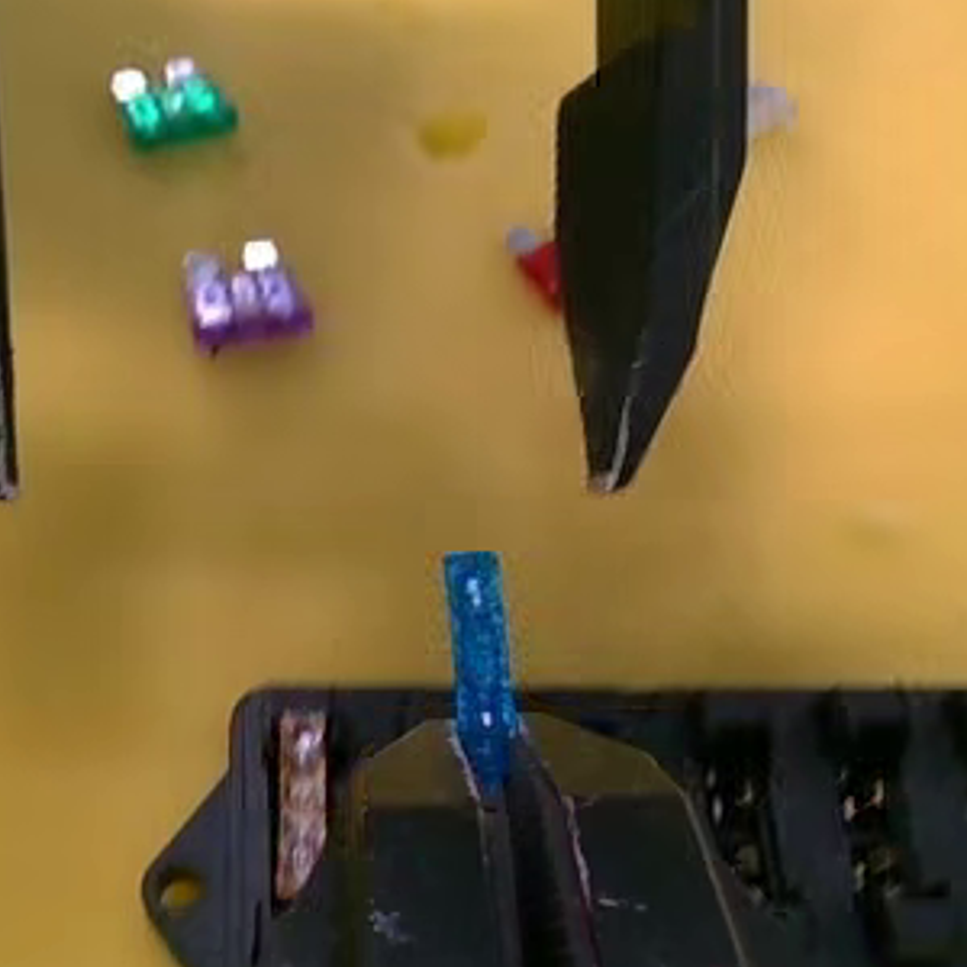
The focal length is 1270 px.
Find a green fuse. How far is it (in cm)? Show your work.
Position in the image: (185, 107)
Endpoints: (122, 112), (220, 92)
Apparent size = √((220 − 122)² + (112 − 92)²) = 100 px
Actual size ≈ 1.7 cm
Distance from the camera = focal length × actual size / apparent size = 1270 × 1.7 / 100 = 21.6 cm
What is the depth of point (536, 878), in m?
0.076
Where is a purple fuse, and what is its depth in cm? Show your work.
Position in the image: (256, 301)
Endpoints: (190, 305), (295, 285)
Apparent size = √((295 − 190)² + (305 − 285)²) = 107 px
Actual size ≈ 1.6 cm
Distance from the camera = focal length × actual size / apparent size = 1270 × 1.6 / 107 = 19.0 cm
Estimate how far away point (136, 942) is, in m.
0.152
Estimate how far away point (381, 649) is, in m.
0.171
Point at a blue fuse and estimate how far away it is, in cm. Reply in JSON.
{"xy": [485, 701], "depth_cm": 9.8}
